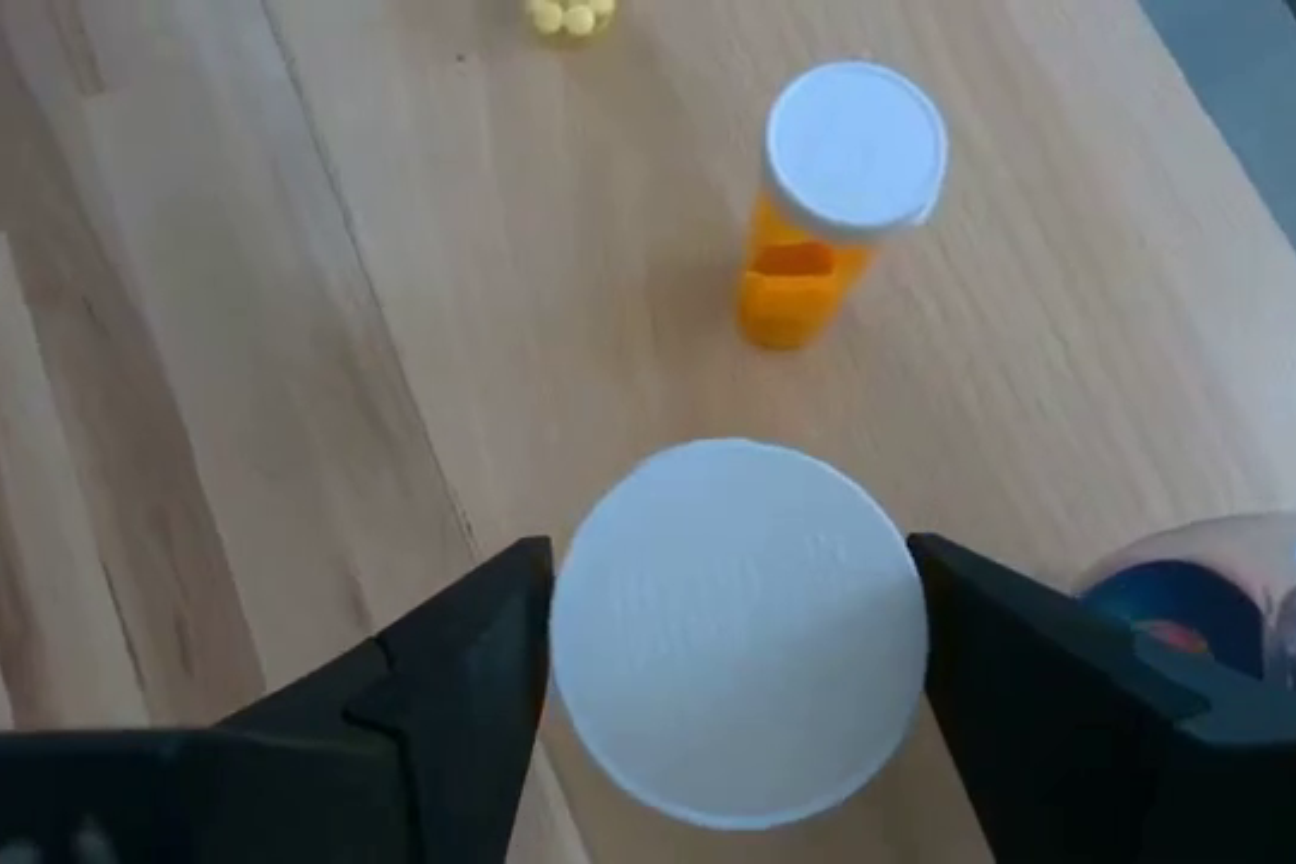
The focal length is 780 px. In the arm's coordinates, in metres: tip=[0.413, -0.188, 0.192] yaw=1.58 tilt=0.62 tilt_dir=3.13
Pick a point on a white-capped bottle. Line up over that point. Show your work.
White-capped bottle: at (738, 630)
Going straight down, the gripper lands at: (740, 565)
Gap right in the picture ≈ -0.003 m
Gap up in the picture ≈ -0.009 m
Picture right, in the arm's axes = (cos(yaw), sin(yaw)) = (cos(1.58), sin(1.58)) = (-0.009, 1.000)
Picture up, in the arm's axes = (-sin(yaw), cos(yaw)) = (-1.000, -0.009)
Move = gap right × picture right + gap up × picture up = -0.003 × (-0.009, 1.000) + (-0.009) × (-1.000, -0.009) = (0.009, -0.003) m
New position = tip + move = (0.413, -0.188) + (0.009, -0.003) = (0.422, -0.191) m
Length of the move = √(0.009² + (-0.003)²) = 0.009 m
Lined up already (within 0.02 m)? 0.009 < 0.02, so yes
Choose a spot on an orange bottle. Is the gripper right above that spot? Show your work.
Orange bottle: at (807, 241)
Going straight down, the gripper lands at: (740, 565)
Gap right in the picture ≈ 0.010 m
Gap up in the picture ≈ 0.050 m
Picture right, in the arm's axes = (cos(yaw), sin(yaw)) = (cos(1.58), sin(1.58)) = (-0.009, 1.000)
Picture up, in the arm's axes = (-sin(yaw), cos(yaw)) = (-1.000, -0.009)
Move = gap right × picture right + gap up × picture up = 0.010 × (-0.009, 1.000) + 0.050 × (-1.000, -0.009) = (-0.050, 0.010) m
New position = tip + move = (0.413, -0.188) + (-0.050, 0.010) = (0.363, -0.178) m
Length of the move = √((-0.050)² + 0.010²) = 0.051 m
Lined up (within 0.02 m)? 0.051 ≥ 0.02, so no
